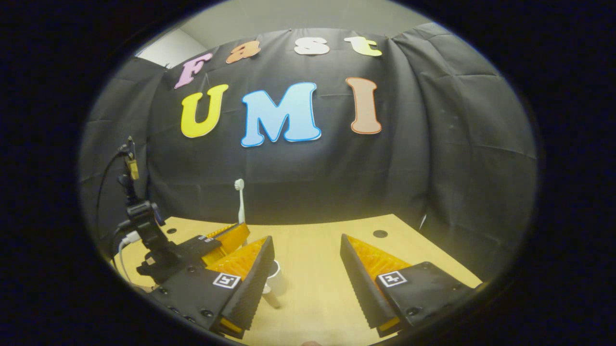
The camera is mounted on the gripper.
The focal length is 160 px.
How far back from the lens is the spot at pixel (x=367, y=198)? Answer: 627 millimeters
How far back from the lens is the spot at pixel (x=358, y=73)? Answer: 518 millimeters
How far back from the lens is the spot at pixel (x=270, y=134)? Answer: 572 millimeters
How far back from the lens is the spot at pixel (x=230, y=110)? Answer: 558 millimeters
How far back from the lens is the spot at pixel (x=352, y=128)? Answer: 560 millimeters
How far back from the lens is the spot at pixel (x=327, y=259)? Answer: 352 millimeters
